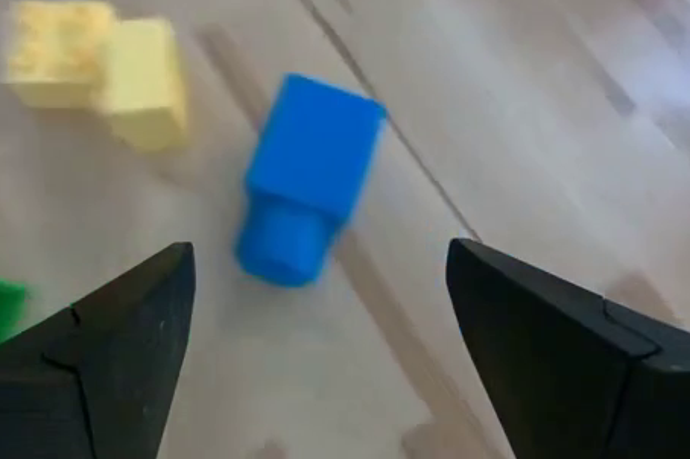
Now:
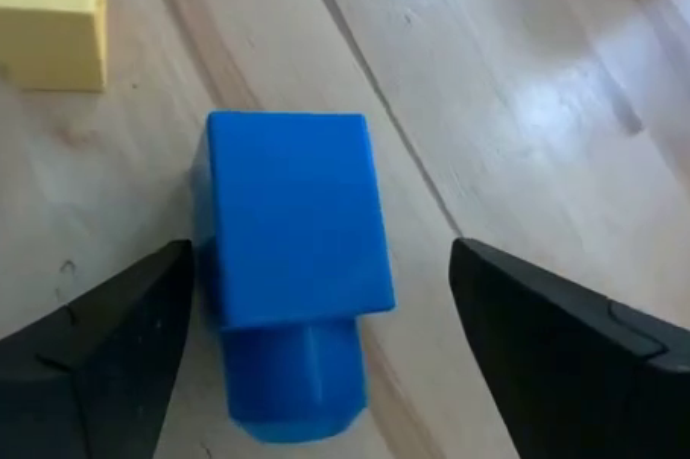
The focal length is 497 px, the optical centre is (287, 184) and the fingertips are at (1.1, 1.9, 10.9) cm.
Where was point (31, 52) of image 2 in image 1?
[140, 130]
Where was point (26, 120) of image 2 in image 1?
[142, 170]
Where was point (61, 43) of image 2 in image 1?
[157, 123]
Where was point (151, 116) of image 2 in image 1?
[219, 155]
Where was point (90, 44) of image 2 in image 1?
[172, 123]
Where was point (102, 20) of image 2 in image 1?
[180, 103]
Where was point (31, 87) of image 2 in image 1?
[142, 149]
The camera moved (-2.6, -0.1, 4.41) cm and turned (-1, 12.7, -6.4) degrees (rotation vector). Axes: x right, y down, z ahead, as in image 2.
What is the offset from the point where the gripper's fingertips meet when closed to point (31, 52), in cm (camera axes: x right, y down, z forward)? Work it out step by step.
Same point in image 1: (140, 130)
Lens distortion: small
Corrected for the turn = (140, 130) rotated by (1, -12.7, 6.4) degrees = (18, 91)
Shift in y = 91 - 52 = 39 px
Pixels from centre = 91 - 184 = -93 px
Depth = (focal length · move down - pixels from centre · move ahead) / shift = (497 · (-0.1) - (-93) · 4.41) / 39 = (-49.7 - (-410.13)) / 39 = 360.43 / 39 = 9.2 cm
Right of the camera = (x - centre x) · depth / focal length = (31 - 287) · 9.2 / 497 = -4.7 cm
Down from the camera = (y - centre y) · depth / focal length = (52 - 184) · 9.2 / 497 = -2.4 cm
From the fingertips = (right, down, depth) - fingertips = (-4.7, -2.4, 9.2) - (1.1, 1.9, 10.9) = (-5.8, -4.3, -1.7) cm
Would closing now pinch that exact spot? no
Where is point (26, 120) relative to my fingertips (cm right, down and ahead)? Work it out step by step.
Same point in image 1: (142, 170)
Lens distortion: small
Corrected for the turn = (142, 170) rotated by (1, -12.7, 6.4) degrees = (15, 135)
Shift in y = 135 - 120 = 15 px
Pixels from centre = 135 - 184 = -49 px
Depth = (focal length · move down - pixels from centre · move ahead) / shift = (497 · (-0.1) - (-49) · 4.41) / 15 = (-49.7 - (-216.09)) / 15 = 166.39 / 15 = 11.1 cm
Right of the camera = (x - centre x) · depth / focal length = (26 - 287) · 11.1 / 497 = -5.8 cm
Down from the camera = (y - centre y) · depth / focal length = (120 - 184) · 11.1 / 497 = -1.4 cm
From the fingertips = (right, down, depth) - fingertips = (-5.8, -1.4, 11.1) - (1.1, 1.9, 10.9) = (-6.9, -3.3, 0.2) cm
Would closing now pinch that exact spot? no
